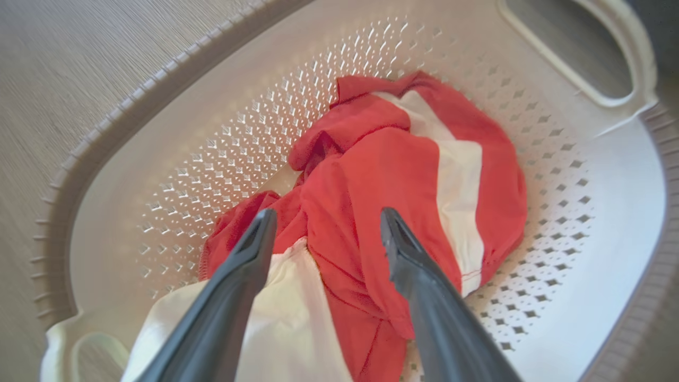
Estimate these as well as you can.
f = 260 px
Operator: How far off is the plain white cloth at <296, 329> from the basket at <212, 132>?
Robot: approximately 12.5 cm
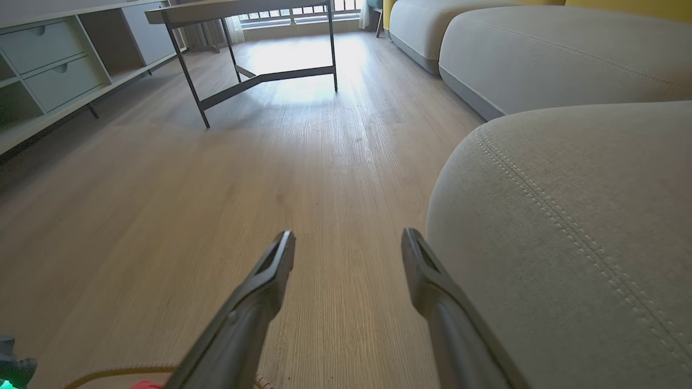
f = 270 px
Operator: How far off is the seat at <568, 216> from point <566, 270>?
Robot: approximately 4.0 cm
